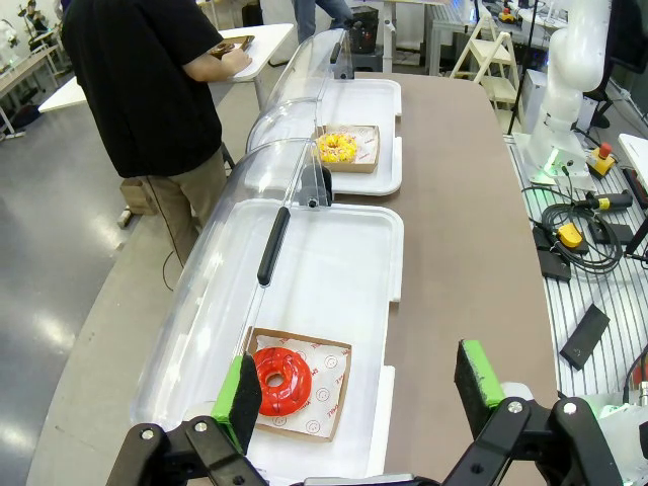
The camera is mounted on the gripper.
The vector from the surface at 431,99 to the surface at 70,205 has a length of 242.3 centimeters.
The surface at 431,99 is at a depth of 89.6 centimeters.
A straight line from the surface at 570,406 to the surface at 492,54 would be 191.7 centimeters long.
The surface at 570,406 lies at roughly 7.8 centimeters from the camera.
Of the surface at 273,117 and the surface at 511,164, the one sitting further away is the surface at 511,164.
